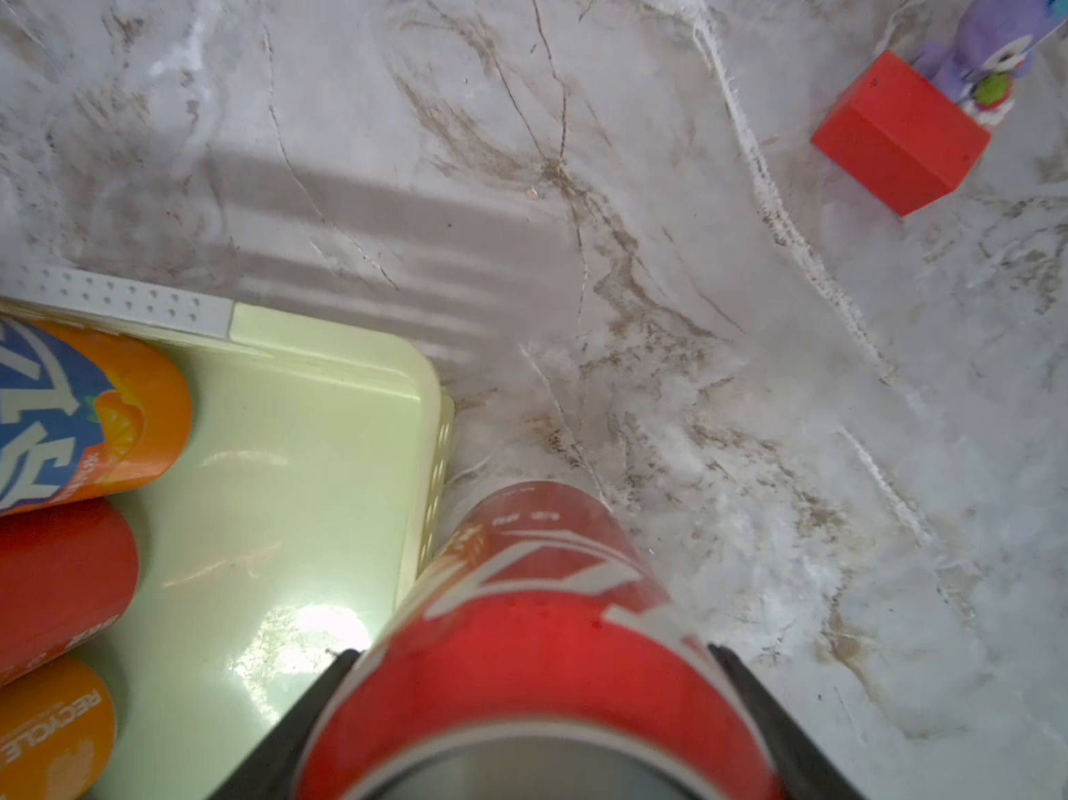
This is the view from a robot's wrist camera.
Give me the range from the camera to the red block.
196 millimeters.
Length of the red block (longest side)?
61 millimeters.
